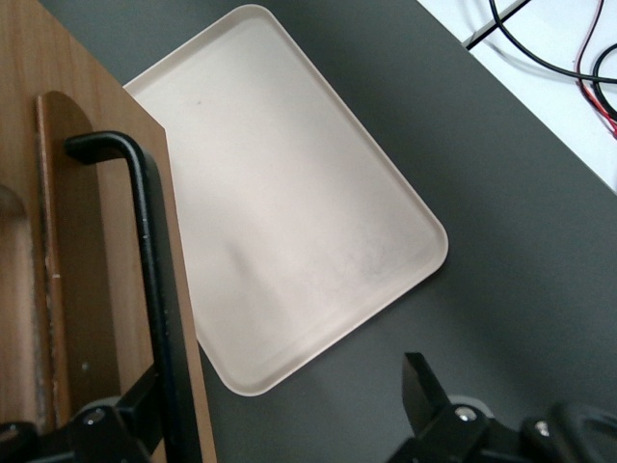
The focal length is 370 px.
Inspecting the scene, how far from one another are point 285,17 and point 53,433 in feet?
1.480

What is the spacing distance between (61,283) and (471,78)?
1.352ft

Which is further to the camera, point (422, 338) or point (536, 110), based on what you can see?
point (536, 110)

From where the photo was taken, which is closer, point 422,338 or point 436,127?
point 422,338

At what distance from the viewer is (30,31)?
150mm

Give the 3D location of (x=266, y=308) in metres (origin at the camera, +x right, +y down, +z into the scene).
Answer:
(-0.047, 0.077, 0.375)

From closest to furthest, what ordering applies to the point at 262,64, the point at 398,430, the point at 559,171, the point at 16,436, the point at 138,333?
the point at 16,436, the point at 138,333, the point at 398,430, the point at 559,171, the point at 262,64

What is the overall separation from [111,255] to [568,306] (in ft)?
1.255

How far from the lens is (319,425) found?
1.155 feet

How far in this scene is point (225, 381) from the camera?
366mm

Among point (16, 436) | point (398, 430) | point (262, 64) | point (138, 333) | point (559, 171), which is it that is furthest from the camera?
point (262, 64)

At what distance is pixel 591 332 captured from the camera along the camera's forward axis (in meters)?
0.342

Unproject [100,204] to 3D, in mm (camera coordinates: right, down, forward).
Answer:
(-94, -12, 164)

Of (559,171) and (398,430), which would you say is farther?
(559,171)

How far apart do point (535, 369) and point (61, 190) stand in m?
0.390

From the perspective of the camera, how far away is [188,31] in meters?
0.441

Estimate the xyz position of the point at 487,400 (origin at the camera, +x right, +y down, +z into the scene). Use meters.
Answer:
(0.161, 0.156, 0.341)

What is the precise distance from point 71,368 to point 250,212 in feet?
0.915

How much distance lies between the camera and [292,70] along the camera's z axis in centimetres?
41.8

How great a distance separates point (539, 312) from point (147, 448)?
356mm

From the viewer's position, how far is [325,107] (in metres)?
0.406

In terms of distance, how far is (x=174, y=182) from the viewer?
16.11 inches

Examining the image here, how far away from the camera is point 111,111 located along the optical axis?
7.71 inches
